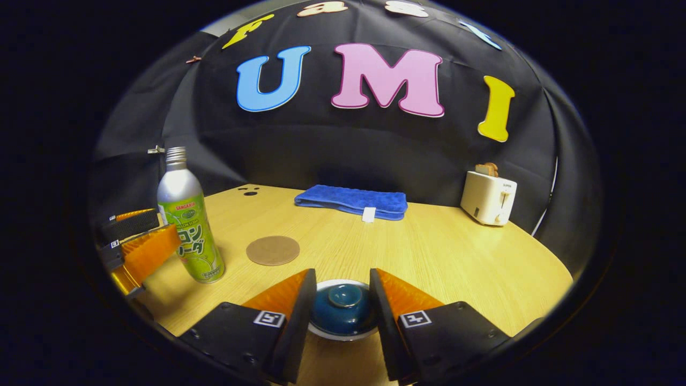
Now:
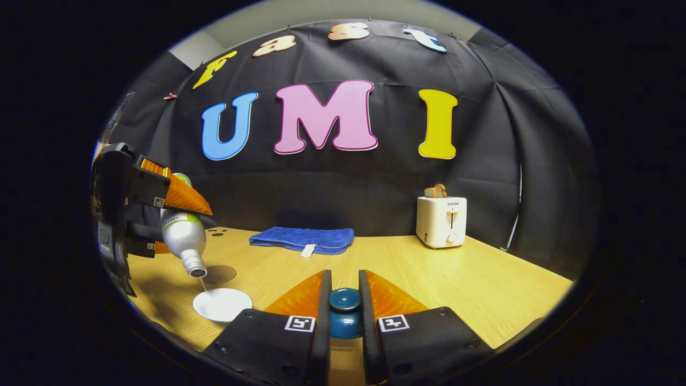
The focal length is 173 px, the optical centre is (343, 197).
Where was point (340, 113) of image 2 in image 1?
[409, 78]
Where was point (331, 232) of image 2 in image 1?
[383, 195]
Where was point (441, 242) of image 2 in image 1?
[491, 220]
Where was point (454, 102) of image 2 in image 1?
[512, 93]
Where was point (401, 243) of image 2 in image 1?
[452, 214]
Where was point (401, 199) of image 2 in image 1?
[452, 170]
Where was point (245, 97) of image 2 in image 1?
[294, 50]
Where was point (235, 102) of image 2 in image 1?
[281, 54]
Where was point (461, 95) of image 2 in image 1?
[517, 89]
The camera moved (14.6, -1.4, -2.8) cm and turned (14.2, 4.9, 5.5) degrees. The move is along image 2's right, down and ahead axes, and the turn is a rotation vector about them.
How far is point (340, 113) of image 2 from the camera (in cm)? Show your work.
Same point in image 1: (409, 78)
Lens distortion: too large to triangulate
Depth by eye: about 54.8 cm
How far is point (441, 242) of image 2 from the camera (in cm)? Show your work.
Same point in image 1: (491, 220)
Lens distortion: too large to triangulate
Depth by eye: about 43.5 cm
